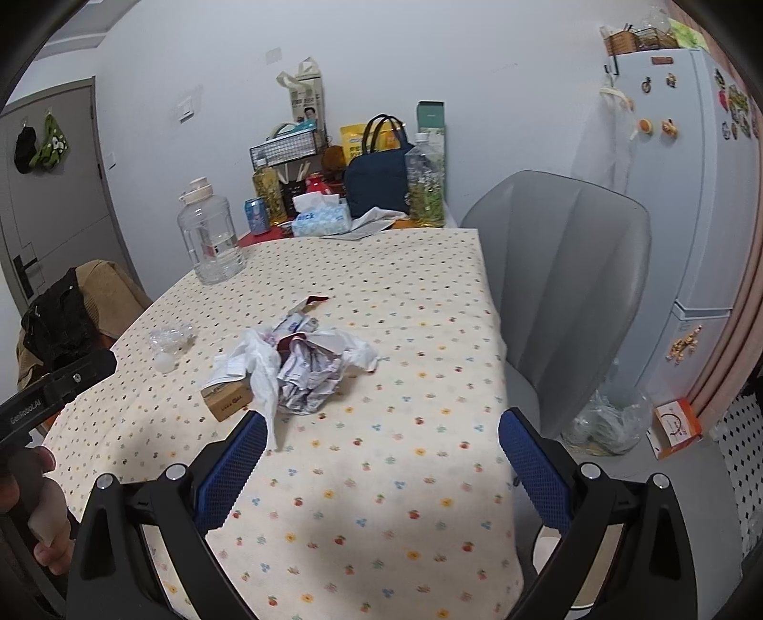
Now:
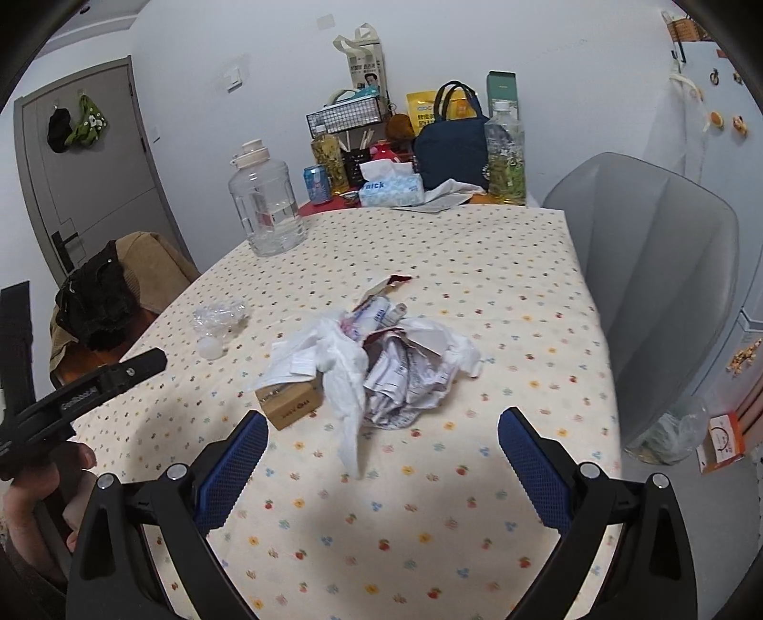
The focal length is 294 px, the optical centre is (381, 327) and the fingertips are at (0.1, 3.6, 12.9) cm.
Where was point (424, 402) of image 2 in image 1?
[323, 389]
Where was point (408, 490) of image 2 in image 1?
[316, 458]
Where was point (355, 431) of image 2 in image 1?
[271, 412]
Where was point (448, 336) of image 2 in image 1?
[348, 341]
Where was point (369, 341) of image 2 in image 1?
[282, 346]
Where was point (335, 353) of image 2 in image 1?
[256, 354]
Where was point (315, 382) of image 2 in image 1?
[245, 381]
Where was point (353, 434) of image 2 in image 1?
[270, 415]
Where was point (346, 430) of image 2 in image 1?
[265, 413]
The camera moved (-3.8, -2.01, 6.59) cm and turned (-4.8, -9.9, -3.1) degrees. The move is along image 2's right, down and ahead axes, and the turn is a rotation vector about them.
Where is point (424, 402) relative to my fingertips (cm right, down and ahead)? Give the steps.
Same point in image 1: (323, 389)
Lens distortion: small
Corrected for the turn = (323, 389) rotated by (4.8, 9.9, 3.1) degrees = (372, 361)
Shift in x = 372 - 424 = -52 px
Pixels from centre = 372 - 381 = -9 px
Depth = (focal length * move right - pixels from centre * move ahead) / shift = (294 * (-3.8) - (-9) * 6.59) / (-52) = (-1117.2 - (-59.31)) / (-52) = -1057.89 / (-52) = 20.3 cm
Right of the camera ≈ 3.0 cm
Down from the camera ≈ 5.4 cm
From the fingertips = (right, down, depth) - fingertips = (3.0, 5.4, 20.3) - (0.1, 3.6, 12.9) = (2.9, 1.8, 7.4) cm
If I closed now, would that point be between the fingertips? no
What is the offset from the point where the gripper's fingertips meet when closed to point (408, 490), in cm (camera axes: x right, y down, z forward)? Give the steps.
Same point in image 1: (316, 458)
Lens distortion: too large to triangulate
Depth ≈ 17.3 cm
Right of the camera ≈ 1.8 cm
Down from the camera ≈ 10.9 cm
From the fingertips = (right, down, depth) - fingertips = (1.8, 10.9, 17.3) - (0.1, 3.6, 12.9) = (1.7, 7.3, 4.4) cm
If I closed now, would that point be between the fingertips? no
